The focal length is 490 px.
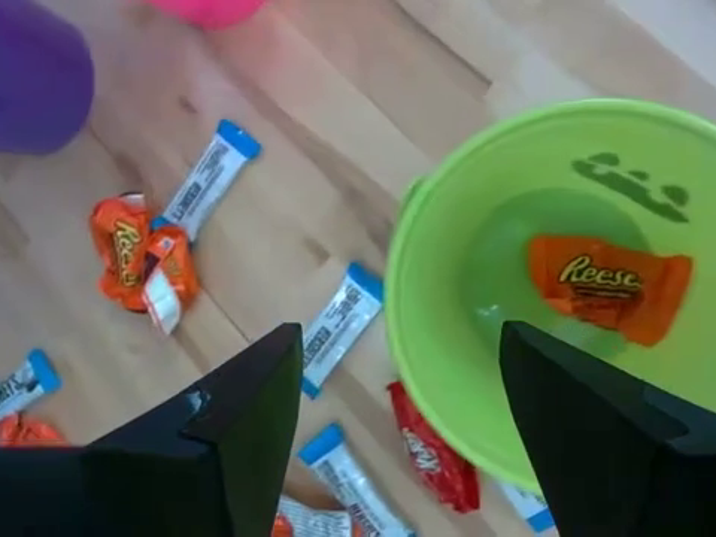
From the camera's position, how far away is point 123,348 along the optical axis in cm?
37.2

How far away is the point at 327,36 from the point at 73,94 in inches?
7.47

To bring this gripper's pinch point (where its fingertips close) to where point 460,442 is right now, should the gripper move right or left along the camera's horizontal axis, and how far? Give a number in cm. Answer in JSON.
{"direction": "right", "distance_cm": 2.7}

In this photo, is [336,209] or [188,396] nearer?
[188,396]

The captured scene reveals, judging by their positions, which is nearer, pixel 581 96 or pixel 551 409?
pixel 551 409

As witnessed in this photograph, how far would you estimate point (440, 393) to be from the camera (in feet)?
0.667

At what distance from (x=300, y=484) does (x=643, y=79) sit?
328mm

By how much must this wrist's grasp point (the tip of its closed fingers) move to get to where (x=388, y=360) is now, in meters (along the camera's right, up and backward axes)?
(0.007, -0.041, -0.202)

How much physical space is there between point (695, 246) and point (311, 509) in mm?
266

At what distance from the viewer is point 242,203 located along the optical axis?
13.28 inches

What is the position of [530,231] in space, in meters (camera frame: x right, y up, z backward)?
(0.100, 0.021, -0.278)

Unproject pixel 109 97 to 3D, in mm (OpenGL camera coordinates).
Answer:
(-188, 129, -367)

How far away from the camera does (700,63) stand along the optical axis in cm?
25.4

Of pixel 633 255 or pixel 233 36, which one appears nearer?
pixel 633 255

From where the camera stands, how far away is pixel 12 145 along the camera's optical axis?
1.112 ft

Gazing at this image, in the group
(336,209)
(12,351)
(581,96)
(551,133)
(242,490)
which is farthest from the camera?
(12,351)

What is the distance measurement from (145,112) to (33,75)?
7.0 cm

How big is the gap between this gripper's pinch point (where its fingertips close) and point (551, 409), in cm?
3.4

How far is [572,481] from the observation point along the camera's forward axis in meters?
0.079

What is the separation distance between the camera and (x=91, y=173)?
0.374 m

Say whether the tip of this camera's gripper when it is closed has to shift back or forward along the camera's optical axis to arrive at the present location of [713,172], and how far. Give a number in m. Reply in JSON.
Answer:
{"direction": "forward", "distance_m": 0.063}

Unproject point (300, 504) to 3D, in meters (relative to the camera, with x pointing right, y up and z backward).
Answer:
(-0.037, -0.154, -0.316)

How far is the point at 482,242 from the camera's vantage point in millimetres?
286

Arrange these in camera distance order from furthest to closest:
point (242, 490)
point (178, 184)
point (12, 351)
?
point (12, 351) → point (178, 184) → point (242, 490)

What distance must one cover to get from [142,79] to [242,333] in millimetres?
201

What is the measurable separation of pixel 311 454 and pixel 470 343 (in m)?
0.131

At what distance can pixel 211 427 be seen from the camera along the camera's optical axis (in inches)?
2.41
